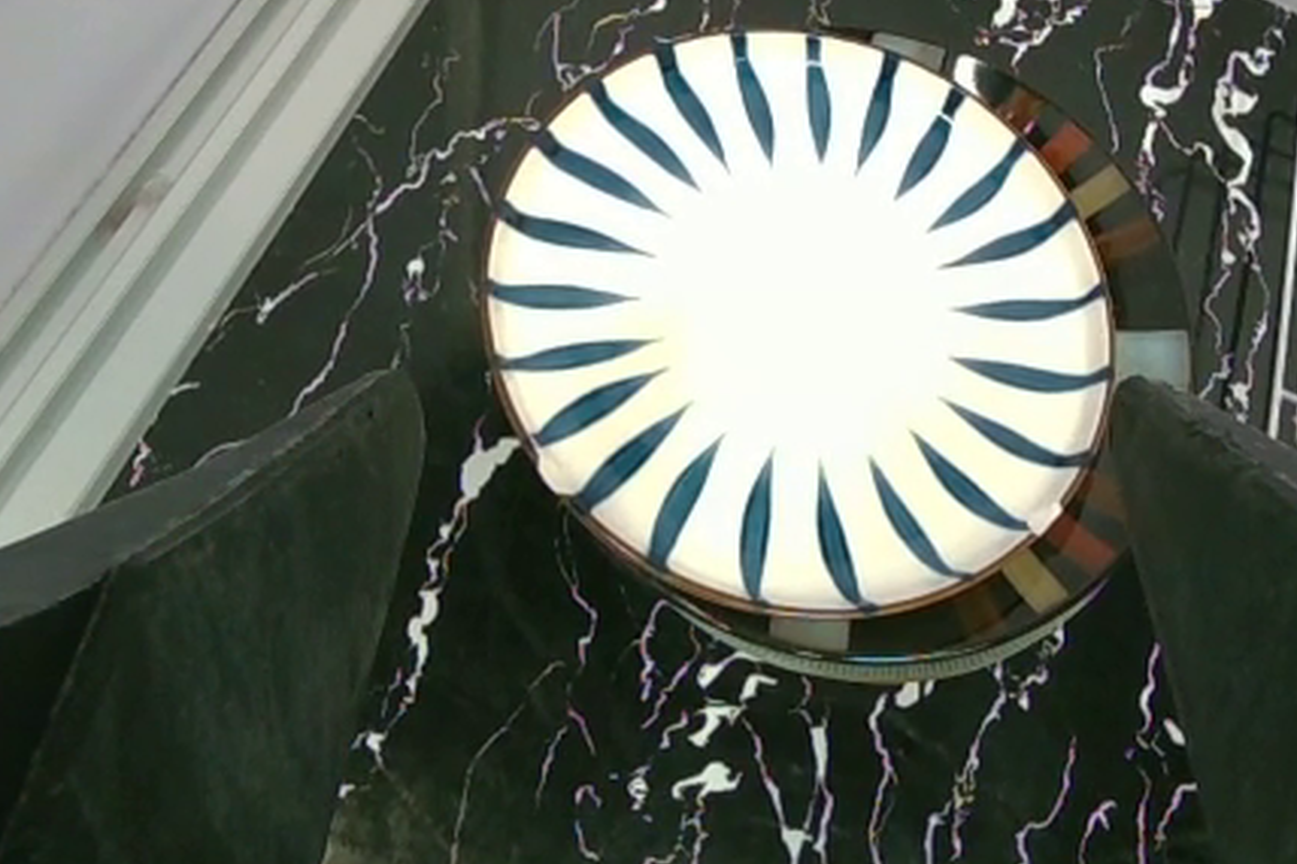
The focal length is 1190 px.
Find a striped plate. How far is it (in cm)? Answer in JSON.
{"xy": [801, 310], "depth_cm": 38.1}
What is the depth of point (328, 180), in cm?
46.7
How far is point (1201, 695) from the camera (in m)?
0.121
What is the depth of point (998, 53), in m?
0.583
